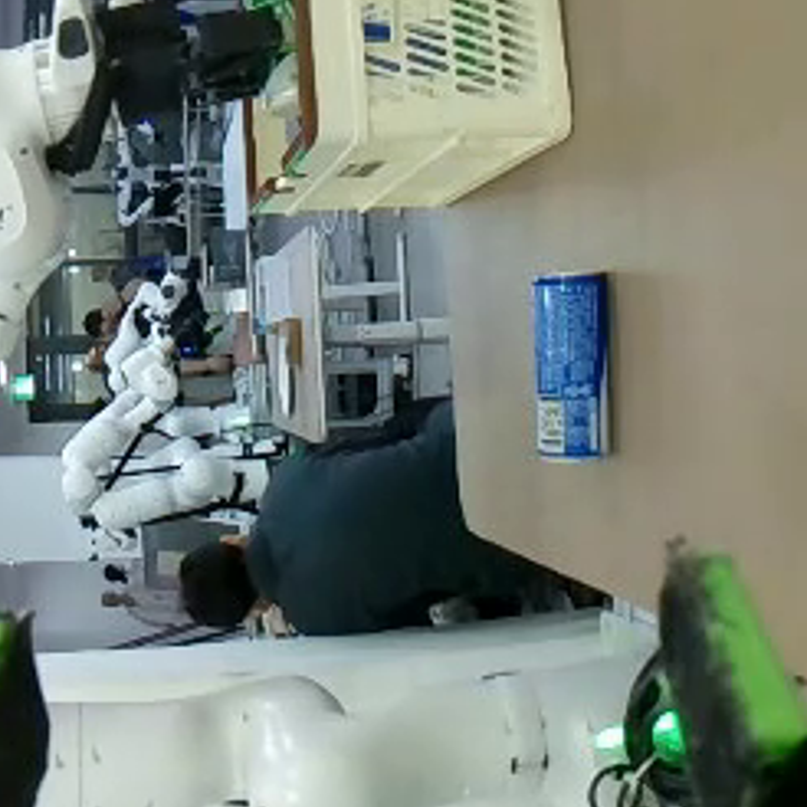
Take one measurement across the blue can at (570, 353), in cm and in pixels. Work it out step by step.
Actual span: about 13.2 cm
Endpoints: (570, 277), (570, 460)
Span in pixels = 460 - 277 = 183 px
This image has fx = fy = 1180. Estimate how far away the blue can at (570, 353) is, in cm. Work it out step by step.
Depth = focal length * actual span / span in pixels = 1180 * 13.2 / 183 = 85.1 cm
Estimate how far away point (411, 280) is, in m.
4.320
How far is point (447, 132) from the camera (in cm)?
86.3
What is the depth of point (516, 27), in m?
0.872
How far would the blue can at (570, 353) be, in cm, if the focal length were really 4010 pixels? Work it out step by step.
Depth = focal length * actual span / span in pixels = 4010 * 13.2 / 183 = 289.2 cm
